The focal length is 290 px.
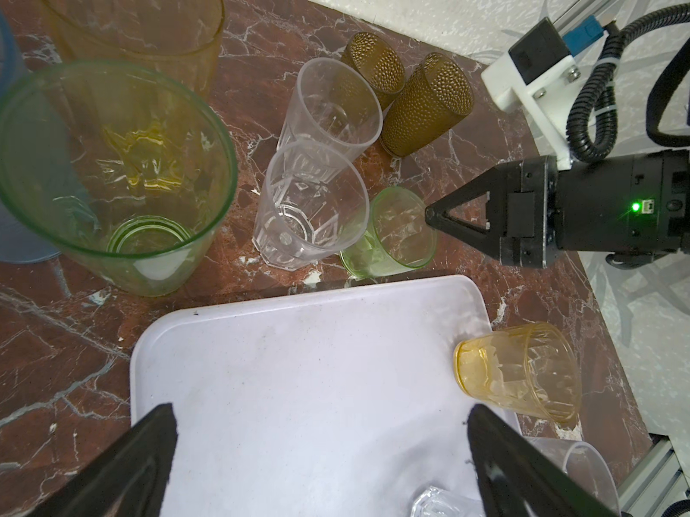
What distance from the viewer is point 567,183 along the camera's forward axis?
20.1 centimetres

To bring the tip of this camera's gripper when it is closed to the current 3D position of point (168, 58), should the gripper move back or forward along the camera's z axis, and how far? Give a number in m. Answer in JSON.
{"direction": "forward", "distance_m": 0.034}

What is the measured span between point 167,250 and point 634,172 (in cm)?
24.9

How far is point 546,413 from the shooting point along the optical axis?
0.273 meters

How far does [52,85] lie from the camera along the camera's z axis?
10.4cm

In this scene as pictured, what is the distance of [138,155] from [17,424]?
17.2 cm

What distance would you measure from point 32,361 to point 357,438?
250 mm

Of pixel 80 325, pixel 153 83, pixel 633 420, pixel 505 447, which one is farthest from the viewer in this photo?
pixel 633 420

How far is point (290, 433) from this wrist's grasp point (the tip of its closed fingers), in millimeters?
172

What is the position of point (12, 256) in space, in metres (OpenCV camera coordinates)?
(-0.210, -0.001, 0.167)

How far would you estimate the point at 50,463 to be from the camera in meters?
0.166

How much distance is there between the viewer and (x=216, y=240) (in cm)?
25.3

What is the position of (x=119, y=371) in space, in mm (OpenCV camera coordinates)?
(-161, 75, 194)

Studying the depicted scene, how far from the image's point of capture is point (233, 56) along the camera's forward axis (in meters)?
0.314

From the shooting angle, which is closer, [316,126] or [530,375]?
[316,126]

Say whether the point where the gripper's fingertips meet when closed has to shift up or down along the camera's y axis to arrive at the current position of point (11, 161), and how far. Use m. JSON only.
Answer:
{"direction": "up", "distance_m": 0.082}

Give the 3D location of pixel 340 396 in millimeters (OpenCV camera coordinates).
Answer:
(-6, 119, 270)

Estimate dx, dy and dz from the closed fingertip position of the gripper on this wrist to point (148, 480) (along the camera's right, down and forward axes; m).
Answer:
(-0.048, 0.008, -0.018)

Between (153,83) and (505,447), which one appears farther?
(153,83)

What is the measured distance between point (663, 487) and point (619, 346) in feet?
0.681

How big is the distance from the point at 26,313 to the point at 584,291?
0.750 meters

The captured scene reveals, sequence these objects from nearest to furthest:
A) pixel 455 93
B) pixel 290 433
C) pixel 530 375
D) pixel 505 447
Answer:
pixel 505 447 < pixel 290 433 < pixel 530 375 < pixel 455 93

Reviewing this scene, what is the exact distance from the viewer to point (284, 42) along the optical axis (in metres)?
0.358

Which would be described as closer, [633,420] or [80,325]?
[80,325]

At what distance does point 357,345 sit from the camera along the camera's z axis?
0.961 ft

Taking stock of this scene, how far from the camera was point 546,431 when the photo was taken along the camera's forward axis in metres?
0.405

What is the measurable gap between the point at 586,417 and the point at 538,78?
0.478 m
